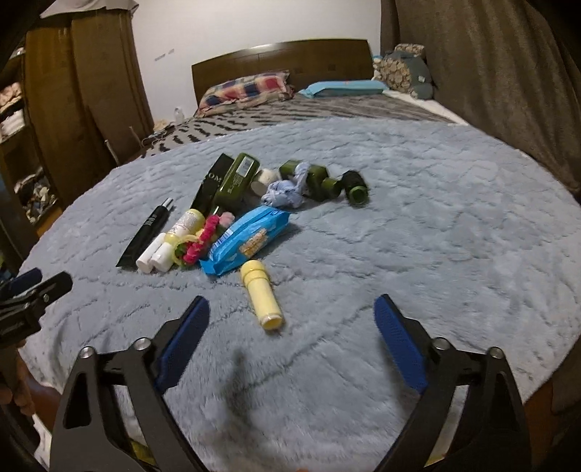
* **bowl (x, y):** Not visible
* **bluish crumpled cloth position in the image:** 287,191
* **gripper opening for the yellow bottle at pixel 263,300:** 1.7 centimeters
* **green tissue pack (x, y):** No green tissue pack in this image
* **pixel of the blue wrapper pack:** 247,241
